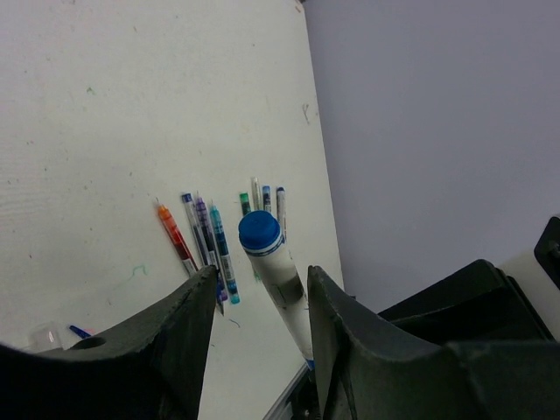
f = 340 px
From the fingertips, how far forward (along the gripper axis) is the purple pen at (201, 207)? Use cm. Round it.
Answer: 16 cm
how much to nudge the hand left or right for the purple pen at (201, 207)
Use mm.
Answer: 79 mm left
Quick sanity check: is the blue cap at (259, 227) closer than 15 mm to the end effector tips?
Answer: no
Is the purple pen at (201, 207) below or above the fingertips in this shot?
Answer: above
